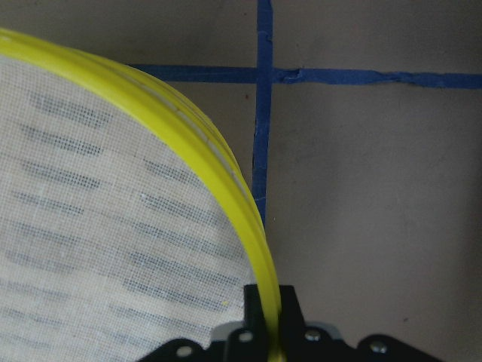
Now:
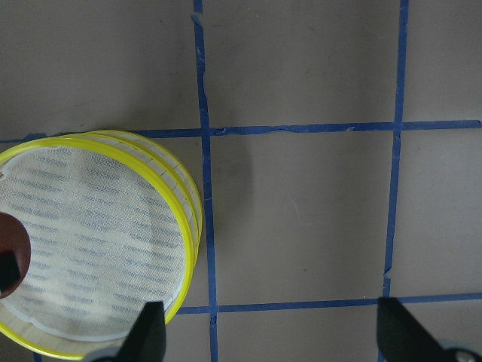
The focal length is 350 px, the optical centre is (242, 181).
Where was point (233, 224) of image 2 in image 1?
[299, 244]
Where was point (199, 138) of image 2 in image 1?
[253, 86]
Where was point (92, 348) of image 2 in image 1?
out of view
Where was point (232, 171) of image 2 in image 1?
[306, 151]
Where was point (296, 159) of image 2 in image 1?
[417, 134]
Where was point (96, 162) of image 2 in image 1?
[43, 109]
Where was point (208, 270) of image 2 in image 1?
hidden
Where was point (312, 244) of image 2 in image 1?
[424, 279]
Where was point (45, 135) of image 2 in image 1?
out of view
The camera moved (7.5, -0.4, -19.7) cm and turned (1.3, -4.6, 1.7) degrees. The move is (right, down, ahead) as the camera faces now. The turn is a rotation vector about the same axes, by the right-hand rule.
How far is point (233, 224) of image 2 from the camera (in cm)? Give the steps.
Match in image 1: (299, 244)
Lens distortion: small
Without the rotation = (299, 244) rotated by (-1.3, 4.6, -1.7) degrees = (331, 251)
Disparity in x = 331 − 233 = 98 px
Pixels from centre = 331 − 242 = 89 px
Depth = (focal length × move right − pixels from centre × move ahead) / disparity = (350 × 7.5 − 89 × (-19.7)) / 98 = (2625 − (-1753.3)) / 98 = 4378.3 / 98 = 44.7 cm
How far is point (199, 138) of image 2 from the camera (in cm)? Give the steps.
Match in image 1: (253, 86)
Lens distortion: small
Without the rotation = (253, 86) rotated by (-1.3, 4.6, -1.7) degrees = (278, 93)
Disparity in x = 278 − 199 = 79 px
Pixels from centre = 278 − 242 = 36 px
Depth = (focal length × move right − pixels from centre × move ahead) / disparity = (350 × 7.5 − 36 × (-19.7)) / 79 = (2625 − (-709.2)) / 79 = 3334.2 / 79 = 42.2 cm
